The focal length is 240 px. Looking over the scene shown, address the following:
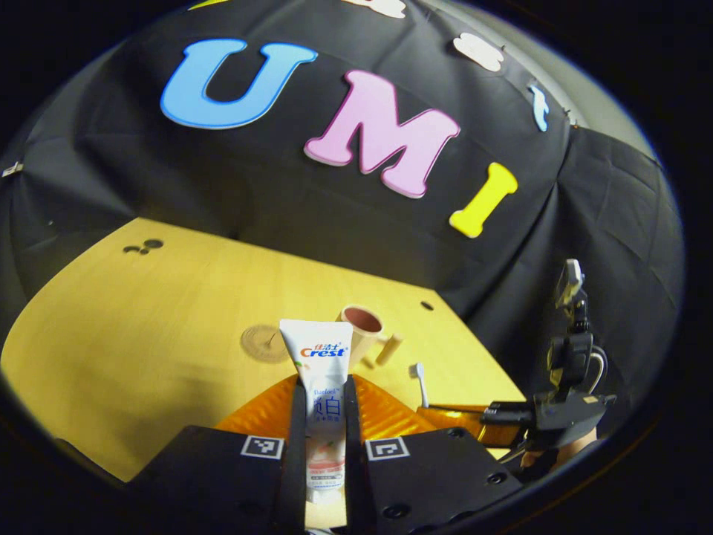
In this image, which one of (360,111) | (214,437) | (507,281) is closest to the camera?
(214,437)

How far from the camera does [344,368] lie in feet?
0.396

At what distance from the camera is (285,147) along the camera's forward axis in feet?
1.560

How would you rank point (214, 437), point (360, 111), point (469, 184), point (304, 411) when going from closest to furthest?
point (214, 437), point (304, 411), point (360, 111), point (469, 184)

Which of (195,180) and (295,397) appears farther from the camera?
(195,180)

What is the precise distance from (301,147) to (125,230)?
21.03 inches

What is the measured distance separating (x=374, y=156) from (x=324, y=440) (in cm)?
62.0

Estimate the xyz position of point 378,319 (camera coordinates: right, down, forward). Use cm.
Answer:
(3.7, 9.6, 38.1)

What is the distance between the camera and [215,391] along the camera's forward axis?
22.6 cm

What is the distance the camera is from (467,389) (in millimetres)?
434

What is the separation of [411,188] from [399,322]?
412mm

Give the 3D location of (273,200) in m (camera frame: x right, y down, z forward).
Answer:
(-0.208, -0.198, 0.561)

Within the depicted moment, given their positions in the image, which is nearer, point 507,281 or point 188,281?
point 188,281

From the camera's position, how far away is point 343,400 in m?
0.113

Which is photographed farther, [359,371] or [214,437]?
[359,371]

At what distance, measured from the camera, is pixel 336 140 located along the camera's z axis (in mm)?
495

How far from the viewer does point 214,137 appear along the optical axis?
1.305 ft

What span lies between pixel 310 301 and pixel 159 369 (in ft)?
1.197

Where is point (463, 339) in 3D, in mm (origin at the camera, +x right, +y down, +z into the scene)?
(336, 246, 649)

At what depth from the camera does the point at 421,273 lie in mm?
825

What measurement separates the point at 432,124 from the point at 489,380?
0.781 m

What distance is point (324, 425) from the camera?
102 millimetres

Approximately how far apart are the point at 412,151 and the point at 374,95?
19.7cm
